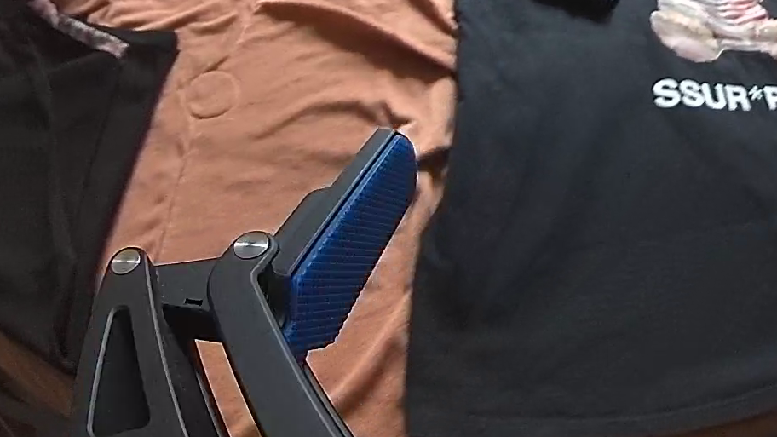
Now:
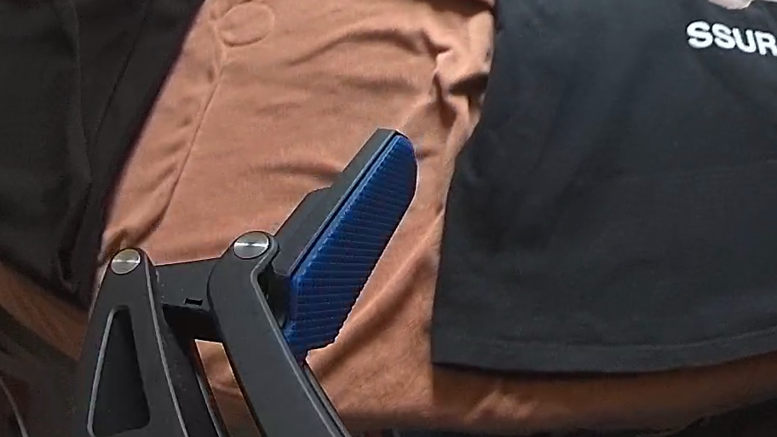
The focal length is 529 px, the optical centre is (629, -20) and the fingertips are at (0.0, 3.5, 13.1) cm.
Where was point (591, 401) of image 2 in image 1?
out of view
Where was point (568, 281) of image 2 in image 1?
[533, 358]
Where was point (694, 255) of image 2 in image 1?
[659, 328]
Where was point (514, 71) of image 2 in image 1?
[475, 144]
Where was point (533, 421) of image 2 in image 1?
out of view
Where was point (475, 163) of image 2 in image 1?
[439, 243]
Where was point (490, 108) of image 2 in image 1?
[452, 184]
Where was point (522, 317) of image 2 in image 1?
[490, 393]
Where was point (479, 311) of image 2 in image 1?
[449, 389]
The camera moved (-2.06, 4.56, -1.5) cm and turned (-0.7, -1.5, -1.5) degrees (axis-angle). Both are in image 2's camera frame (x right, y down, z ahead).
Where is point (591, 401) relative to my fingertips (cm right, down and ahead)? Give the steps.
Same point in image 1: out of view, so can't triangulate
Estimated depth ≈ 22.4 cm
Right of the camera ≈ -2.1 cm
Down from the camera ≈ 23.5 cm
From the fingertips = (right, down, depth) - fingertips = (-2.1, 23.5, 22.4) - (0.0, 3.5, 13.1) = (-2.1, 20.0, 9.3) cm
Would the fingertips close on that exact spot? no
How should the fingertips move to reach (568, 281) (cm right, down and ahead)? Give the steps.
Same point in image 1: (533, 358)
Lens distortion: too large to triangulate
Estimated depth ≈ 27.4 cm
Right of the camera ≈ -3.6 cm
Down from the camera ≈ 17.8 cm
From the fingertips = (right, down, depth) - fingertips = (-3.6, 17.8, 27.4) - (0.0, 3.5, 13.1) = (-3.6, 14.3, 14.3) cm
Would the fingertips close on that exact spot? no
